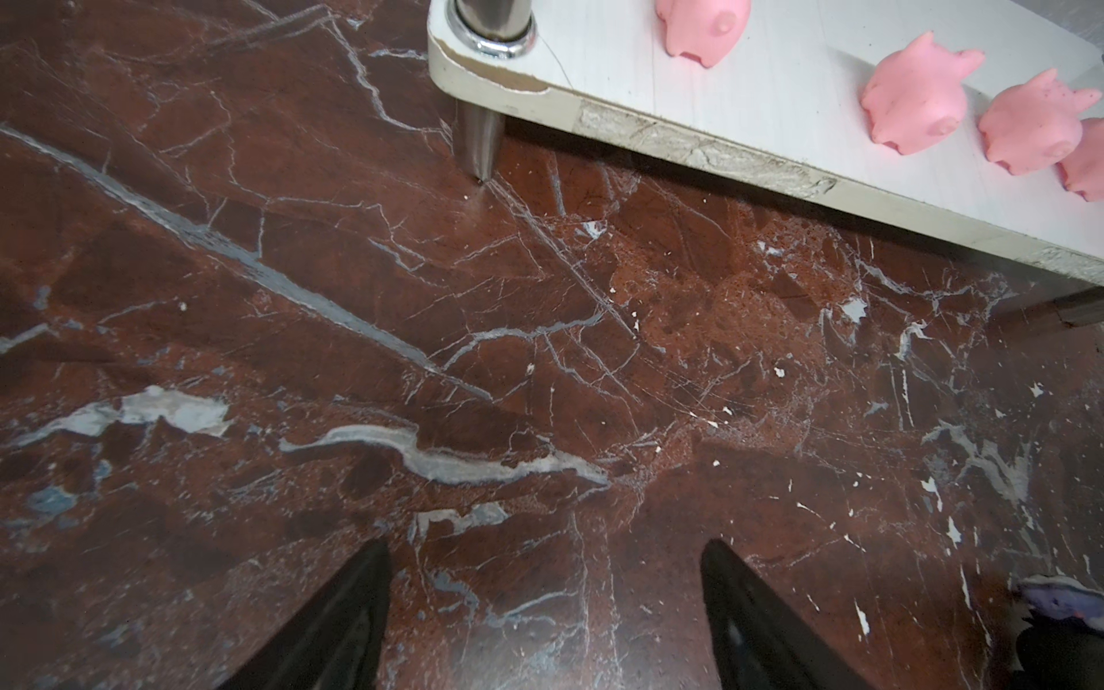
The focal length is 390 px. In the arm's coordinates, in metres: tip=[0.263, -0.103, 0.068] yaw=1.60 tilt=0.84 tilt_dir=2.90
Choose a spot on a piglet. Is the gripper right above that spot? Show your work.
Piglet: pixel (914, 96)
Spot straight below the gripper: (501, 537)
Error right in the image ≈ 0.153 m
Error up in the image ≈ 0.160 m
Image right, in the arm's axes = (cos(yaw), sin(yaw)) = (cos(1.60), sin(1.60)) = (-0.029, 1.000)
Image up, in the arm's axes = (-sin(yaw), cos(yaw)) = (-1.000, -0.029)
Move = error right · image right + error up · image up = 0.153 · (-0.029, 1.000) + 0.160 · (-1.000, -0.029) = (-0.164, 0.148) m
Goal = tip + move = (0.263, -0.103) + (-0.164, 0.148) = (0.099, 0.045) m
Distance to move = √((-0.164)² + 0.148²) = 0.221 m
Lined up (within 0.02 m)? 0.221 ≥ 0.02, so no
